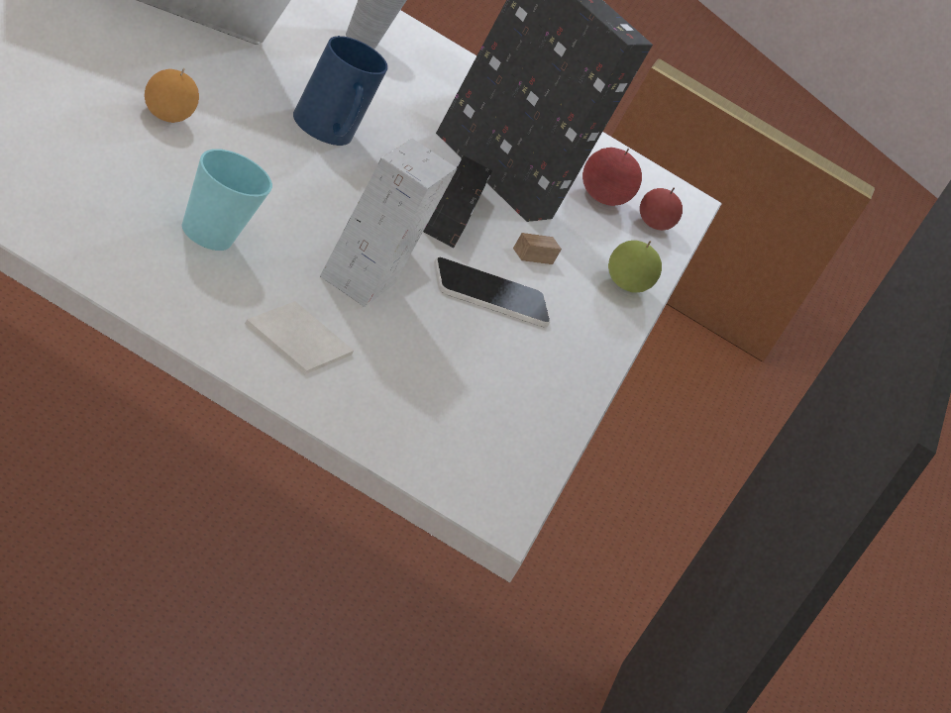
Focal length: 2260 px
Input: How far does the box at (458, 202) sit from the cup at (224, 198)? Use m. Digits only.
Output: 0.4
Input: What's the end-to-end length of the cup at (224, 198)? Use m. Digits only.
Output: 0.1
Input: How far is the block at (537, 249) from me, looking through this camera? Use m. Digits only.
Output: 2.9
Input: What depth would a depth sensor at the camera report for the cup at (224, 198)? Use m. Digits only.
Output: 2.6
